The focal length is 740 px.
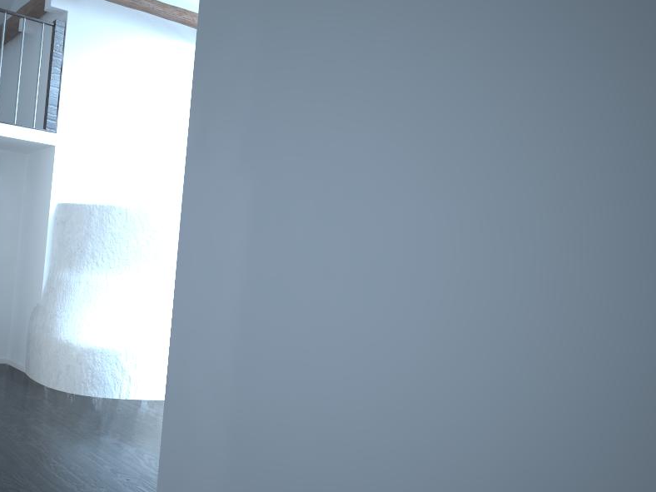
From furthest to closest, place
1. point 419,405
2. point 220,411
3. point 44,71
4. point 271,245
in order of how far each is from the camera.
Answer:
point 44,71 > point 220,411 > point 271,245 > point 419,405

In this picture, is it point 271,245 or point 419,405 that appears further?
point 271,245

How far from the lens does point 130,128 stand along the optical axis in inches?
283

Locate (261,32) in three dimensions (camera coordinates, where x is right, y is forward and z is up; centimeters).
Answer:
(-7, 76, 22)

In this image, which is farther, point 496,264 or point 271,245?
point 271,245

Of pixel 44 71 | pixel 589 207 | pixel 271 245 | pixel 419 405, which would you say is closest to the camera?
pixel 589 207

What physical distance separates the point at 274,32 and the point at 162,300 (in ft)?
18.7

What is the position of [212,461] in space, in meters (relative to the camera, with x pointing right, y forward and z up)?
(-0.12, 0.76, -0.22)

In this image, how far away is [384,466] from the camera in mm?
561

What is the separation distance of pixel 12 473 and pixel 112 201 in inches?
153

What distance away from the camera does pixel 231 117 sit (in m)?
0.80

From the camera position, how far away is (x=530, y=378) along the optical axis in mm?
465

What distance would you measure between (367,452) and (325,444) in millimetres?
54

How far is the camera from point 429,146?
557 mm

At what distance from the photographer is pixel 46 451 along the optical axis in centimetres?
404

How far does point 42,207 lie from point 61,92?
1.08m

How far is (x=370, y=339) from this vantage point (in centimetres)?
59

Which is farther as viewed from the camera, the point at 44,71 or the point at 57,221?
the point at 44,71

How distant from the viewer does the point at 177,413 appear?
0.83 metres

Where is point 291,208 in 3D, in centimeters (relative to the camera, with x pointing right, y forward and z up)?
(-3, 69, 3)

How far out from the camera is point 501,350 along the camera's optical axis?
0.49 meters

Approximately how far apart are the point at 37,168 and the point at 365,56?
7.14 meters

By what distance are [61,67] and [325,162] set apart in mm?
6832
